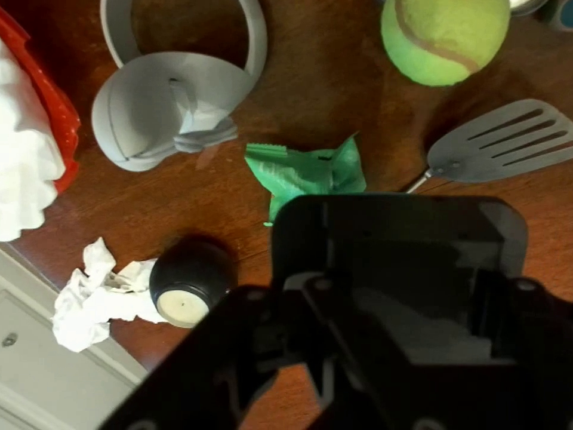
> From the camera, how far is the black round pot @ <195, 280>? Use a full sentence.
The distance from the camera to the black round pot @ <195, 280> is 331 millimetres.
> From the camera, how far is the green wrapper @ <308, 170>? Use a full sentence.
The distance from the camera to the green wrapper @ <308, 170> is 291 millimetres.
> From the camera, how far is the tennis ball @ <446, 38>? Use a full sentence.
The distance from the camera to the tennis ball @ <446, 38> is 198 millimetres.
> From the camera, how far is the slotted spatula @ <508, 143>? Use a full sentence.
The distance from the camera to the slotted spatula @ <508, 143> is 258 millimetres.
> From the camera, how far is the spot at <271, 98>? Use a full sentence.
The distance from the camera to the spot at <271, 98> is 297 millimetres.
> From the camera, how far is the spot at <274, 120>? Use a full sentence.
The distance from the camera to the spot at <274, 120> is 306 millimetres.
